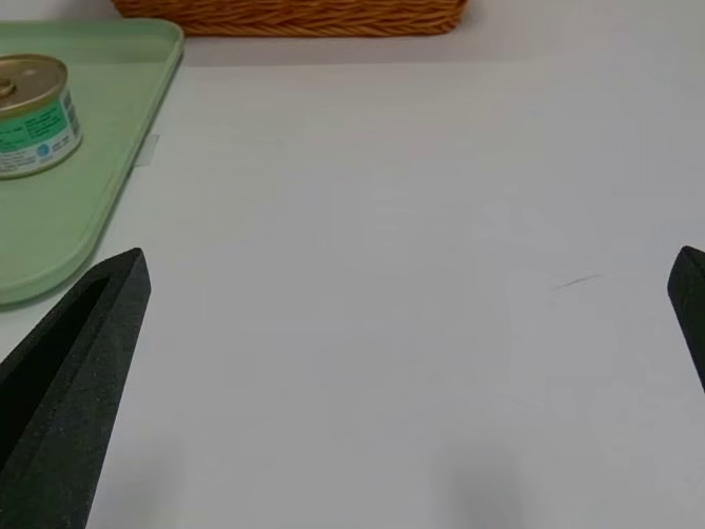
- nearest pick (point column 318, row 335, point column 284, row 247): Point column 318, row 335.
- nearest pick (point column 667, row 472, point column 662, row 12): Point column 667, row 472.
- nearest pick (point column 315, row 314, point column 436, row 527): Point column 436, row 527.
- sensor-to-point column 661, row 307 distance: 10.3 inches.
